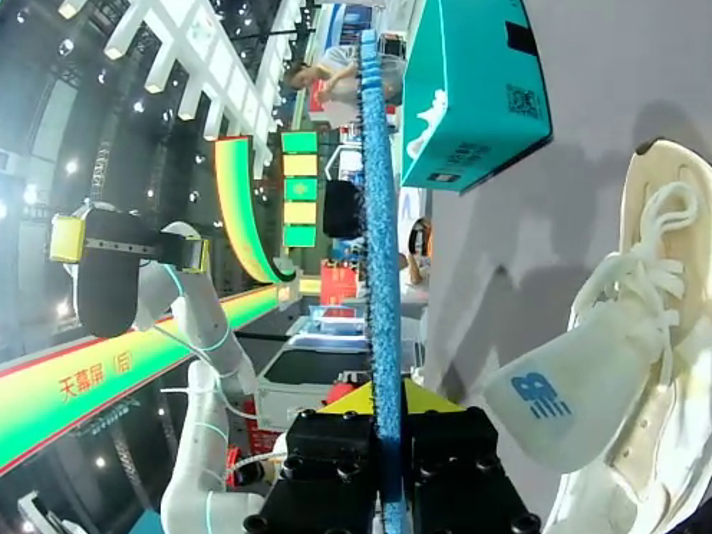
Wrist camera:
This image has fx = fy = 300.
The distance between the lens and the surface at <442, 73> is 58.9 cm.
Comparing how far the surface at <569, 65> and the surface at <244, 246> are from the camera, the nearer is the surface at <569, 65>.
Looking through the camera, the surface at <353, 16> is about 568.6 cm away.
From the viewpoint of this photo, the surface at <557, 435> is 8.4 cm away.
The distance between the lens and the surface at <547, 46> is 26.0 cm.
